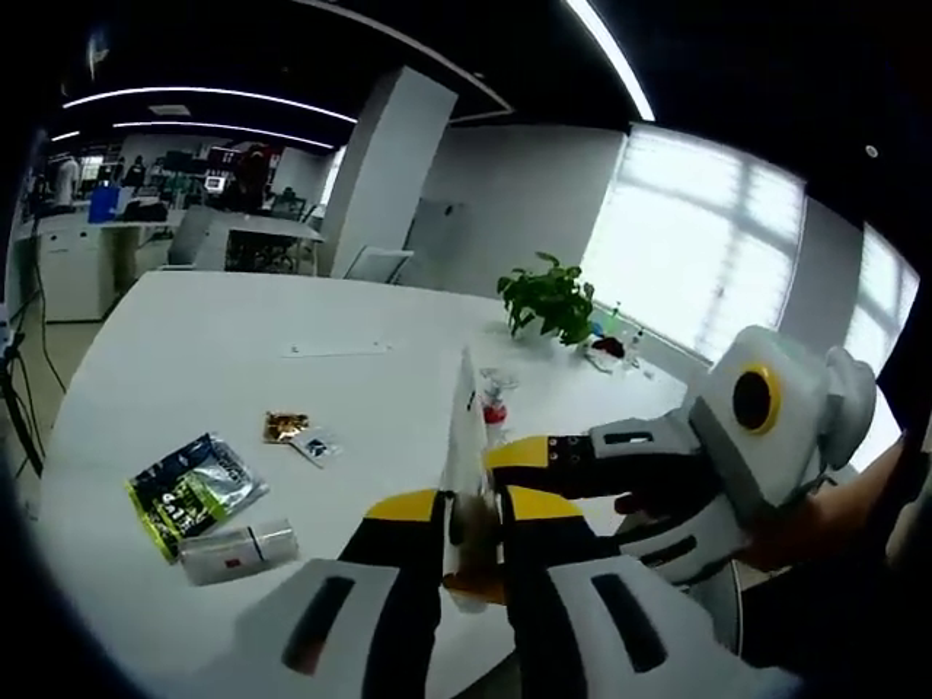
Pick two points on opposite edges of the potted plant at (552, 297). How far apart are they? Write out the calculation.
Physical span: about 36.4 cm
Endpoints: (496, 288), (591, 304)
Span in the image = sqrt((591 - 496)^2 + (304 - 288)^2) = 96 px
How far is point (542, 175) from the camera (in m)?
2.679
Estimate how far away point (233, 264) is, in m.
2.645
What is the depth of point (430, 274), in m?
3.654
